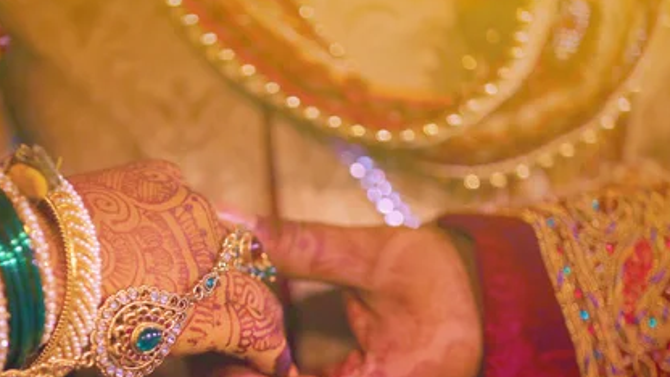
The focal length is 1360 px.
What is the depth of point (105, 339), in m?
0.425
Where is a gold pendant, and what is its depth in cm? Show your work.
Position in the image: (139, 331)
Opposite edges: (100, 369), (216, 277)
Apparent size = sqrt((216 - 100)^2 + (369 - 277)^2) = 148 px
True size: about 4.7 cm
Depth = focal length * true size / apparent size = 1360 * 4.7 / 148 = 43.2 cm
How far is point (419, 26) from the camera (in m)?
0.556
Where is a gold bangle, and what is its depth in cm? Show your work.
Position in the image: (74, 253)
Opposite edges: (42, 149), (87, 364)
Apparent size = sqrt((87 - 42)^2 + (364 - 149)^2) = 220 px
True size: about 6.8 cm
Depth = focal length * true size / apparent size = 1360 * 6.8 / 220 = 42.0 cm
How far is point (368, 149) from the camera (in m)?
0.558
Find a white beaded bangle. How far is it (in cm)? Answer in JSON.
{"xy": [31, 232], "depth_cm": 40.7}
